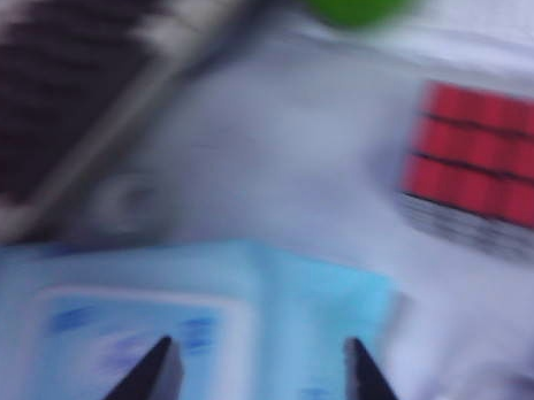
Input: Which half of the photo should I crop off to keep the light blue tissue pack, left or right?
a) left b) right
Output: b
Input: To push the light blue tissue pack off the nearer of the photo's left and right edges, which side of it do I poke, right or left?
a) right b) left
Output: a
